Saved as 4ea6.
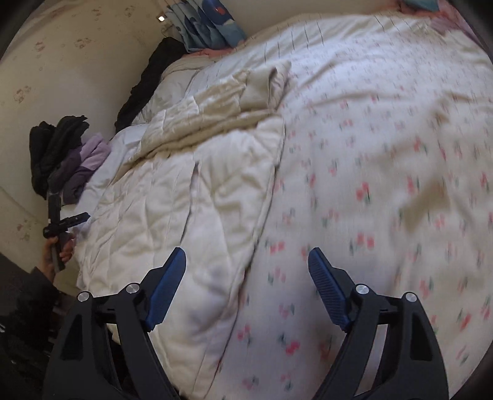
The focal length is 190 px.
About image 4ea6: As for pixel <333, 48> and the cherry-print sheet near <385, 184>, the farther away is pixel <333, 48>.
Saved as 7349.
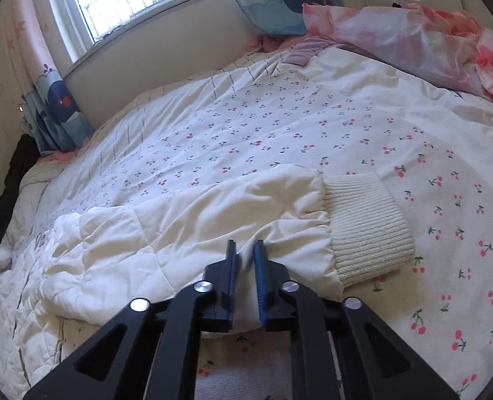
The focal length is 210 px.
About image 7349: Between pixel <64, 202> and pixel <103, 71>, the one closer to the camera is pixel <64, 202>.
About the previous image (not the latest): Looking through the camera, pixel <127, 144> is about 623 mm away.
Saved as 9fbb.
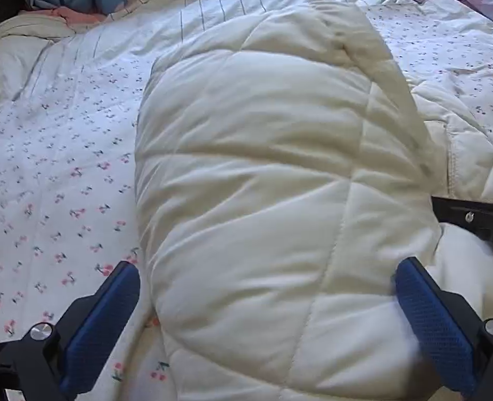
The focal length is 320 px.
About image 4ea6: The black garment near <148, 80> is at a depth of 790 mm.
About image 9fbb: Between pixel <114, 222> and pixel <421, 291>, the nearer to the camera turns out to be pixel <421, 291>.
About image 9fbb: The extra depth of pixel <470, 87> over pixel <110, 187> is 57 mm.
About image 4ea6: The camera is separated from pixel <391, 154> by 134 mm.
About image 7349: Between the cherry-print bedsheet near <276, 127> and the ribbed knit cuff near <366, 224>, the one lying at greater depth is the cherry-print bedsheet.
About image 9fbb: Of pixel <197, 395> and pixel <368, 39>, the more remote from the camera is pixel <368, 39>.
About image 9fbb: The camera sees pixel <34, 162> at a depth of 380 mm.
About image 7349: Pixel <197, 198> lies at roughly 182 mm from the camera.
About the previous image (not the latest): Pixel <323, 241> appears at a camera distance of 114 mm.
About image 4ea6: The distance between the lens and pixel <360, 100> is 195 mm.
